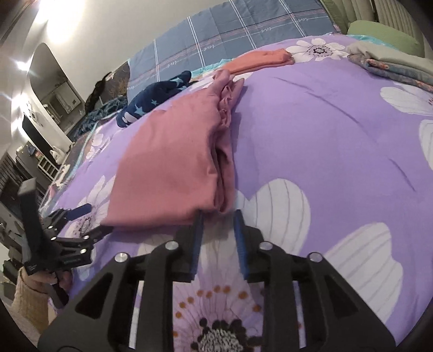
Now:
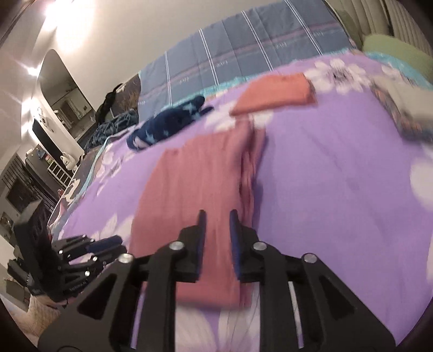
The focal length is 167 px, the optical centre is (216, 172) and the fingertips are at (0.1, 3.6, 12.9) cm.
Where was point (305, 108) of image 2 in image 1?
[281, 65]
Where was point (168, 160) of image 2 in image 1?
[155, 118]
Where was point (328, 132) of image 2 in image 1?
[301, 74]
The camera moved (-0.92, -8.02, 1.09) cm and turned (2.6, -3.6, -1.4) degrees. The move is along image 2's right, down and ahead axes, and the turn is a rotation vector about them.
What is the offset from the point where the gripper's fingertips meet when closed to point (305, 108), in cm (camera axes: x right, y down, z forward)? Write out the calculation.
In image 1: (281, 65)
Lens distortion: too large to triangulate
Estimated depth ≈ 25.6 cm
Right of the camera ≈ 16.1 cm
Down from the camera ≈ -11.4 cm
From the fingertips = (right, down, depth) - fingertips = (16.1, -11.4, 25.6) - (0.1, 3.6, 12.9) = (16.0, -15.0, 12.7) cm
Would closing now pinch that exact spot? no
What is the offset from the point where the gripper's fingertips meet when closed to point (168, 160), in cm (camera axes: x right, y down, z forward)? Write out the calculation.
In image 1: (155, 118)
Lens distortion: too large to triangulate
Estimated depth ≈ 33.8 cm
Right of the camera ≈ -10.0 cm
Down from the camera ≈ -2.4 cm
From the fingertips = (right, down, depth) - fingertips = (-10.0, -2.4, 33.8) - (0.1, 3.6, 12.9) = (-10.1, -6.0, 20.9) cm
Would closing now pinch that exact spot? no
